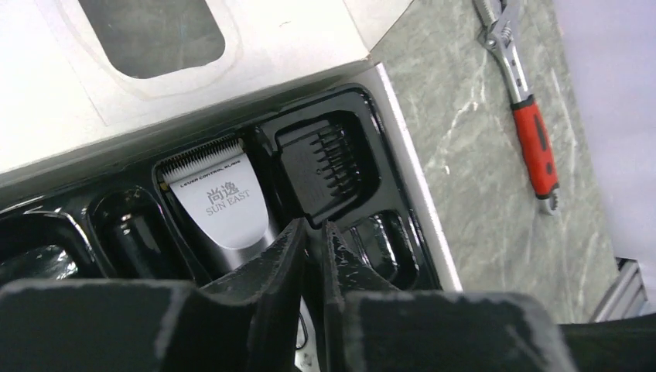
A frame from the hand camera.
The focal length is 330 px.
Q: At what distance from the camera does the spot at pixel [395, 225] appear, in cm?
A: 19.7 cm.
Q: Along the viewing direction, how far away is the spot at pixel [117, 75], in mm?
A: Close to 121 mm.
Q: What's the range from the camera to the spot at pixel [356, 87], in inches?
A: 7.0 in from the camera.
